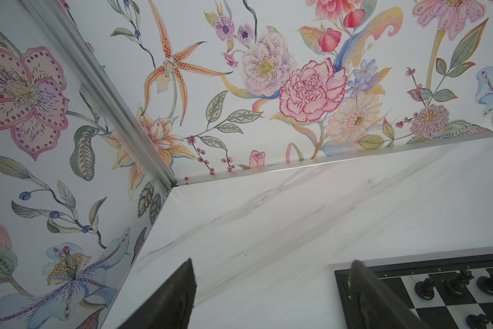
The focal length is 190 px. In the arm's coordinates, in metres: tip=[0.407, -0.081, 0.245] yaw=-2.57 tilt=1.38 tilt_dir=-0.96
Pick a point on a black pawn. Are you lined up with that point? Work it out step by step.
Black pawn: pixel (478, 322)
Going straight down, the gripper lands: below the image
Error right in the image: about 0.195 m
Error up in the image: about 0.021 m
Image right, in the arm's axes = (cos(yaw), sin(yaw)) = (cos(-2.57), sin(-2.57)) = (-0.841, -0.541)
Image up, in the arm's axes = (-sin(yaw), cos(yaw)) = (0.541, -0.841)
Move = error right * image right + error up * image up = 0.195 * (-0.841, -0.541) + 0.021 * (0.541, -0.841) = (-0.153, -0.123) m
New position = tip + move = (0.407, -0.081) + (-0.153, -0.123) = (0.254, -0.204) m
Distance to move = sqrt((-0.153)^2 + (-0.123)^2) = 0.196 m
Lined up (within 0.02 m)? 0.196 >= 0.02, so no
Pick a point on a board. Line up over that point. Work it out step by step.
Board: pixel (444, 312)
Going straight down, the gripper lands: below the image
Error right in the image: about 0.174 m
Error up in the image: about 0.033 m
Image right, in the arm's axes = (cos(yaw), sin(yaw)) = (cos(-2.57), sin(-2.57)) = (-0.841, -0.541)
Image up, in the arm's axes = (-sin(yaw), cos(yaw)) = (0.541, -0.841)
Move = error right * image right + error up * image up = 0.174 * (-0.841, -0.541) + 0.033 * (0.541, -0.841) = (-0.128, -0.122) m
New position = tip + move = (0.407, -0.081) + (-0.128, -0.122) = (0.279, -0.203) m
Distance to move = sqrt((-0.128)^2 + (-0.122)^2) = 0.177 m
Lined up before the move (within 0.02 m)? 0.177 >= 0.02, so no
